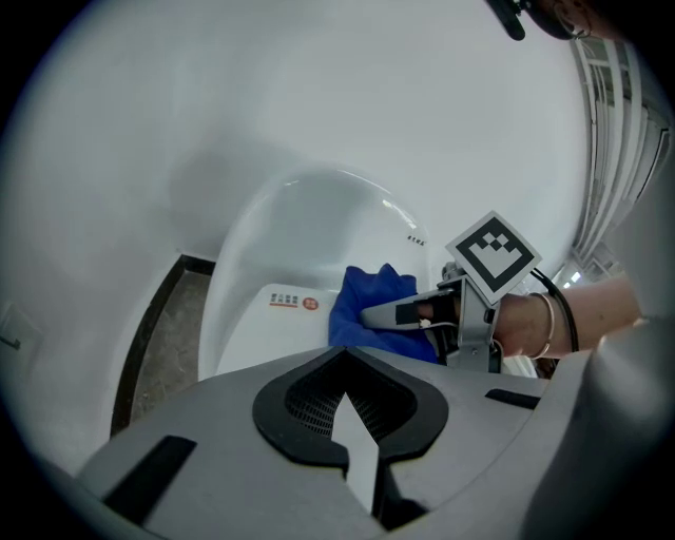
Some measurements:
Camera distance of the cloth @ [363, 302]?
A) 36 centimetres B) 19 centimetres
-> B
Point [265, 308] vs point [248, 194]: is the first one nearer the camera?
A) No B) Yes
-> B
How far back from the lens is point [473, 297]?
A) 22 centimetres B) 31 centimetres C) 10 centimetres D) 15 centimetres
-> C
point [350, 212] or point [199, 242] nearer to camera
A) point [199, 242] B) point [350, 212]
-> B
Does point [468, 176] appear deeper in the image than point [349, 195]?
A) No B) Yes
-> B
